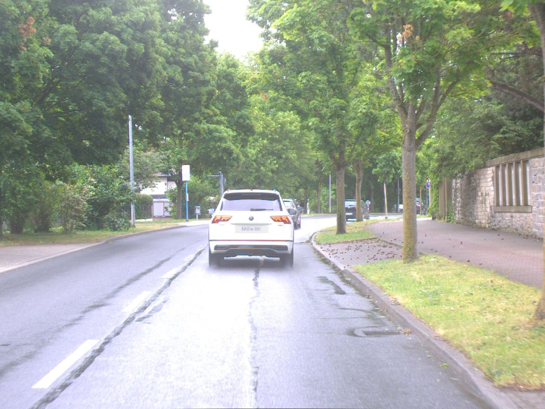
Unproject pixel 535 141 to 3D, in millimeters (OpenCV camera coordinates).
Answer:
(8366, -2001, 37211)

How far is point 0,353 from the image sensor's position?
36.8 ft

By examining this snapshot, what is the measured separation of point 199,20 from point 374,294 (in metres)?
38.6

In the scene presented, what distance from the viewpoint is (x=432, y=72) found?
64.6 ft

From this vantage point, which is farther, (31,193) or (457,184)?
(457,184)

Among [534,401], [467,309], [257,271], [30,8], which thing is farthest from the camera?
[30,8]

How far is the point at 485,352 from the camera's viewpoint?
10.5 meters

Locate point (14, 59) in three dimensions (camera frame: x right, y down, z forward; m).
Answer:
(-5.96, -3.32, 26.92)

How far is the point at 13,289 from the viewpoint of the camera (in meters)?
18.7

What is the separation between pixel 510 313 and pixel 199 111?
137ft

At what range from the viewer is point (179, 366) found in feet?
34.1

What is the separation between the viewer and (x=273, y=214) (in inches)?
939

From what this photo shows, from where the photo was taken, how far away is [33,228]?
41520 millimetres

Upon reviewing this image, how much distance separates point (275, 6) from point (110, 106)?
7.85m

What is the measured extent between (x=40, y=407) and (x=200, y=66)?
149ft

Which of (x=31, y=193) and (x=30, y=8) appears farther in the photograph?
(x=31, y=193)

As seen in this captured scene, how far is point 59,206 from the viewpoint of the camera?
4312 cm

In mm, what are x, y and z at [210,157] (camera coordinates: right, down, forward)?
(-3914, -2935, 73435)

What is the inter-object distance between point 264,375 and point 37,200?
87.0 ft

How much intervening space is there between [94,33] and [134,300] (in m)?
21.5

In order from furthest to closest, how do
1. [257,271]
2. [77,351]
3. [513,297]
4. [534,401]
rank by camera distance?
[257,271]
[513,297]
[77,351]
[534,401]

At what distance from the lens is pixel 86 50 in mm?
36735

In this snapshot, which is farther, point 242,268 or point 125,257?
point 125,257
